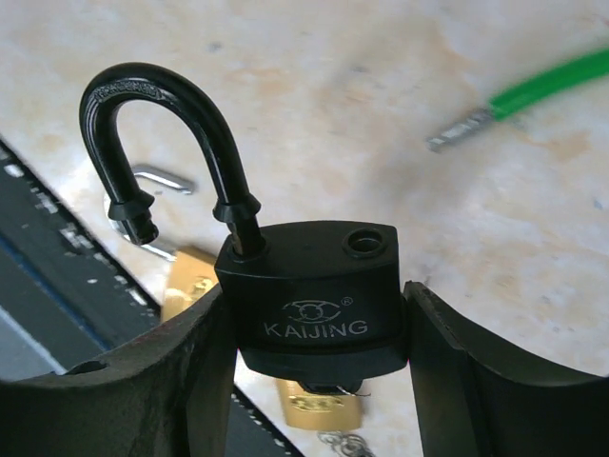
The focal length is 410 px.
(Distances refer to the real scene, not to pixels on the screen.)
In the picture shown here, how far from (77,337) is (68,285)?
46 mm

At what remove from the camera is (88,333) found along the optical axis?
34.1 cm

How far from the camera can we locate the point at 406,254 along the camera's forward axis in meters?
0.242

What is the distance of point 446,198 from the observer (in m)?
0.224

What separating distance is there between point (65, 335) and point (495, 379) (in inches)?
14.61

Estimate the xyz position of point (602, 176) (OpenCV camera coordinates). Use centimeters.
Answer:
(15.1, -2.6, 19.5)

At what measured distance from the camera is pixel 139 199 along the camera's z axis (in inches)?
4.83

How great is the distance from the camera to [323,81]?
0.734 ft

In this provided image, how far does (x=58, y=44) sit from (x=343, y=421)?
1.001 feet

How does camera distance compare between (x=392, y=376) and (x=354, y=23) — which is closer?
(x=354, y=23)

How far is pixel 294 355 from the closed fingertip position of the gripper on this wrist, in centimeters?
3.3

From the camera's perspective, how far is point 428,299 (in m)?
0.118

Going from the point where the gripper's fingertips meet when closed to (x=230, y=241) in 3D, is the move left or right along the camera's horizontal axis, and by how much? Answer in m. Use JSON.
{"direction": "left", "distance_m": 0.031}

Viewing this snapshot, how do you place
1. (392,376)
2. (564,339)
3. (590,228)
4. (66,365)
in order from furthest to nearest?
(66,365), (392,376), (564,339), (590,228)

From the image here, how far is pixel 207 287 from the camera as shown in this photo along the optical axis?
0.913 feet

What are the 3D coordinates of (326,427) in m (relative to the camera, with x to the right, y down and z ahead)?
(0.016, 0.139, 0.286)

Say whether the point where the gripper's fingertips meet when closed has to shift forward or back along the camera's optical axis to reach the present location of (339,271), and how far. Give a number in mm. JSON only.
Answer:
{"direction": "back", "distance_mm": 39}

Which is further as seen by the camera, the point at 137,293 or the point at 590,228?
the point at 137,293

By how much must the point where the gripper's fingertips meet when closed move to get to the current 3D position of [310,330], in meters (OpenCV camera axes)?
(-0.007, 0.008, -0.029)

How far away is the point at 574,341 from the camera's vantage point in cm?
22.7

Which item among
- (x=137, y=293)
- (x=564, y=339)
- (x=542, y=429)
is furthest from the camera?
(x=137, y=293)

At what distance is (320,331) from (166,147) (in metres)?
0.192

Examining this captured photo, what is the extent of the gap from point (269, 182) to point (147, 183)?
0.284ft

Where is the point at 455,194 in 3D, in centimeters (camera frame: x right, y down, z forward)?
(8.4, -1.9, 22.1)

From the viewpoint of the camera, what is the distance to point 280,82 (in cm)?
23.1

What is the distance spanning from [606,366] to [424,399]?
19.1cm
